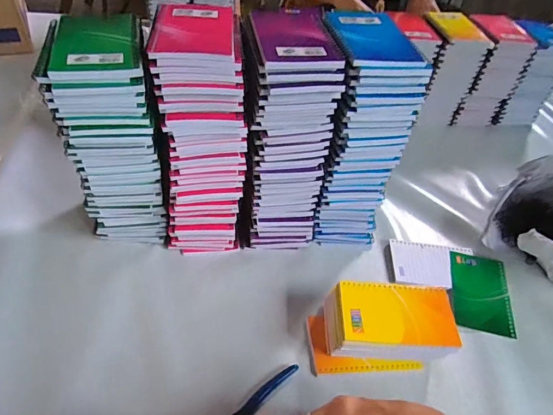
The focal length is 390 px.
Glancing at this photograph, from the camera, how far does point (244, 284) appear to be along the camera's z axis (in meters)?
0.534

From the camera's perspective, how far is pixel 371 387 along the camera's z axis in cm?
43.8

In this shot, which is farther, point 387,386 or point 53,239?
point 53,239

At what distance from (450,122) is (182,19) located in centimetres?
65.0

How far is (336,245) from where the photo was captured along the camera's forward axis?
0.600 metres

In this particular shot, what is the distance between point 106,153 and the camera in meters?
0.443

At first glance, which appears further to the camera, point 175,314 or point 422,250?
point 422,250

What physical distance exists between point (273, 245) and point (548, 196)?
1.564ft

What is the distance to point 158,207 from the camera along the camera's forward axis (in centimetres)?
51.8

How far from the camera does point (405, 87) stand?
1.462ft

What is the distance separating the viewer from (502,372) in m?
0.469

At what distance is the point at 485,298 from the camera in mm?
550

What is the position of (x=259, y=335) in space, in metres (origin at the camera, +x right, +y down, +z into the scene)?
(-0.022, 0.163, 0.482)

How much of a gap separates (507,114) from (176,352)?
853 mm

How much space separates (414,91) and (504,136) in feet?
1.890

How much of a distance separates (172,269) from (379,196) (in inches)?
12.16

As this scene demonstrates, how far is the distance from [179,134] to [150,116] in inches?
1.38

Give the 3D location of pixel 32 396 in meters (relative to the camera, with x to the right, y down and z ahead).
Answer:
(-0.252, 0.196, 0.388)

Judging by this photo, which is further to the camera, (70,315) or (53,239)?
(53,239)

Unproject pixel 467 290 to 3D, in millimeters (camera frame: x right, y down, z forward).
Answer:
(275, 121, 559)

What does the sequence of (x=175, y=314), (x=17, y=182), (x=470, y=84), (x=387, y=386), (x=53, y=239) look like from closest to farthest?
(x=387, y=386), (x=175, y=314), (x=53, y=239), (x=17, y=182), (x=470, y=84)

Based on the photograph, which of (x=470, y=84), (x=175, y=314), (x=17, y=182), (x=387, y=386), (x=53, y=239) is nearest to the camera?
(x=387, y=386)

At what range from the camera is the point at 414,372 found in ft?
1.500
